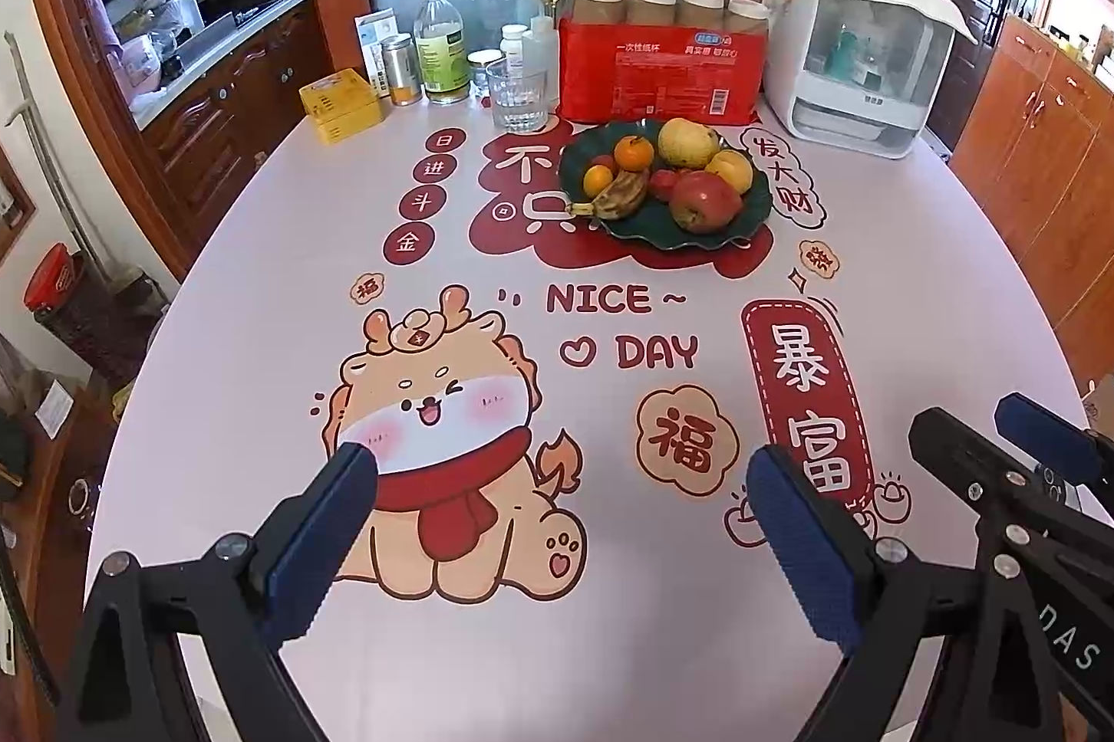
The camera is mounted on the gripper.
gripper aperture needed for the apple, in centimeters? Roughly is fine. Write numbers in words.
seven centimetres
Which is the more faraway one, the tabletop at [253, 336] or the pear?
the pear
Camera distance of the banana, in centimeters? Roughly is fine. Write numbers in words.
forty-five centimetres
